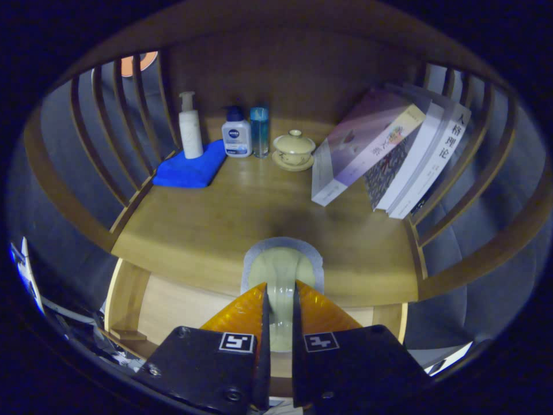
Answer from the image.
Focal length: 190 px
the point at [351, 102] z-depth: 28.3 cm.
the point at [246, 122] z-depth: 33.9 cm.
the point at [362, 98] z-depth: 25.3 cm.
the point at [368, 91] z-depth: 24.0 cm.
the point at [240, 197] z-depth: 32.3 cm.
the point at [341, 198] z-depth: 32.5 cm.
